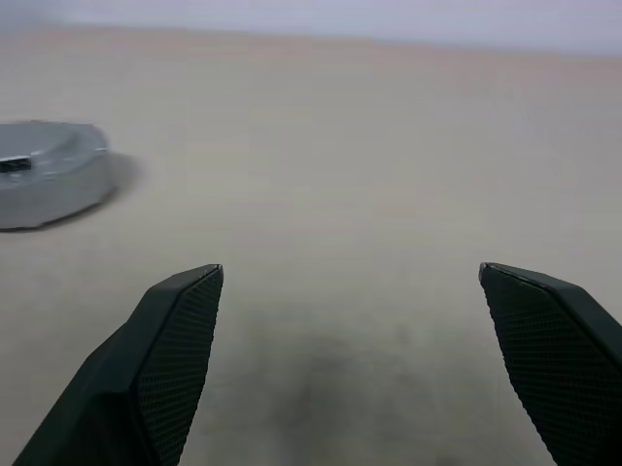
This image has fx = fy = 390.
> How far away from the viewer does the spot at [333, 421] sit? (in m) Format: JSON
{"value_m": 0.121}
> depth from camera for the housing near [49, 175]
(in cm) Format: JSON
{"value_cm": 18.7}
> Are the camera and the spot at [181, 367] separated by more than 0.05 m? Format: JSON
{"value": true}
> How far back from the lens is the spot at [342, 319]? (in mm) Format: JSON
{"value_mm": 150}
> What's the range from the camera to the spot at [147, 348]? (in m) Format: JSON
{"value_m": 0.063}
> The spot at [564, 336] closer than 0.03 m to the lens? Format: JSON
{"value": false}
